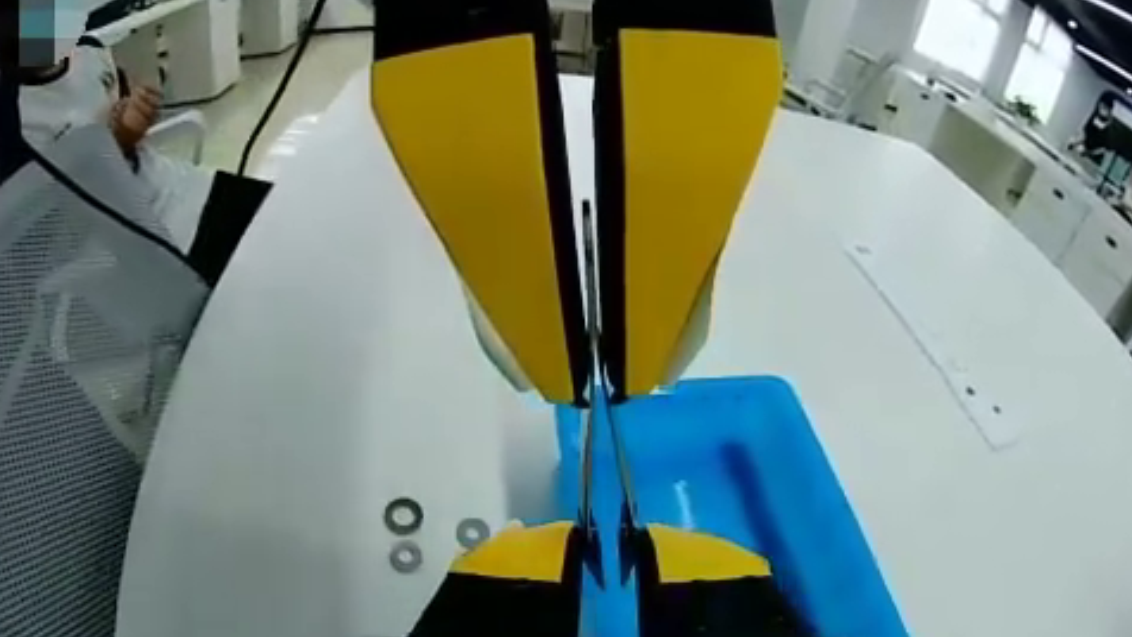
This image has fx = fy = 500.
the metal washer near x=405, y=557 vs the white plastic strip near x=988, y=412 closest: the metal washer
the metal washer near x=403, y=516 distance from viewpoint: 8.1 in
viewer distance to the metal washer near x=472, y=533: 8.2 in
